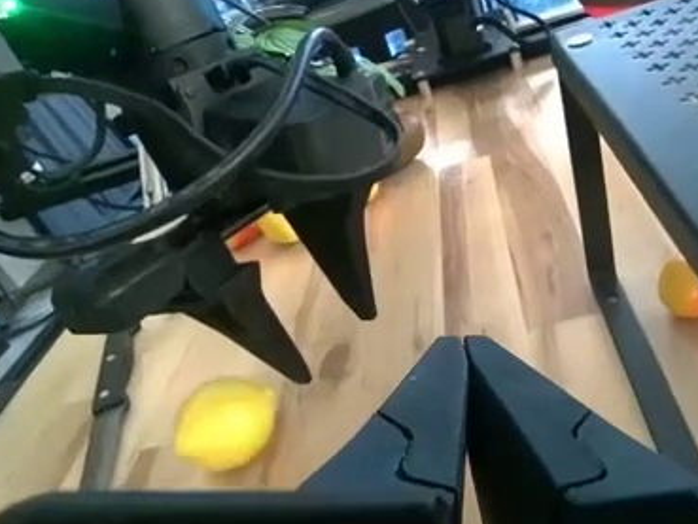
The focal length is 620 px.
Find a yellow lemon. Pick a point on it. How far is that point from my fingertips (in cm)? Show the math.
Where the fingertips would meet: pixel (472, 355), depth ≈ 10.9 cm
Yellow lemon: pixel (226, 420), depth ≈ 30.3 cm
Ahead = object depth − fingertip depth = 30.3 − 10.9 = 19.4 cm
Right of the fingertips ≈ -10.3 cm
Down from the fingertips ≈ 6.6 cm
Total distance = √(ahead² + right² + down²) = √(19.4² + (-10.3)² + 6.6²) = 22.9 cm
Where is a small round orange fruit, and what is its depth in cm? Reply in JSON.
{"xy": [685, 296], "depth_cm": 28.8}
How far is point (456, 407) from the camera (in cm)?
7.6
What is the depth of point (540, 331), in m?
0.32
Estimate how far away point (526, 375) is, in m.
0.09
